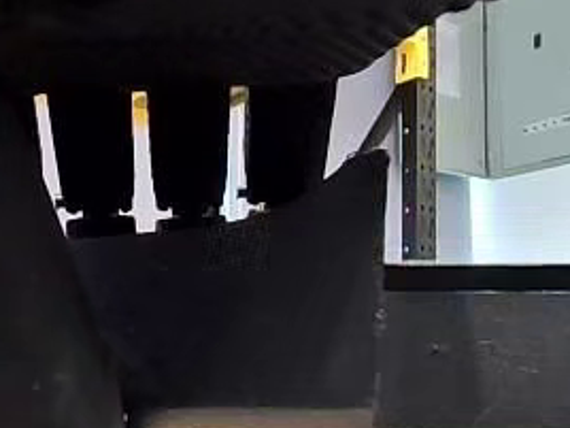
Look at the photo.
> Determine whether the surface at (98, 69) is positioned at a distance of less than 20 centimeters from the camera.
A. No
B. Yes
B
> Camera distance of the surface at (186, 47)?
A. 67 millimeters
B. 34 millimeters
A
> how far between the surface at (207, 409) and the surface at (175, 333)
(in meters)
0.012 meters
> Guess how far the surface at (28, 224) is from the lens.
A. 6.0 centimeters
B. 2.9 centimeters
A
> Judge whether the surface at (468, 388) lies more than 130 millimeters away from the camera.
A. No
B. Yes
A
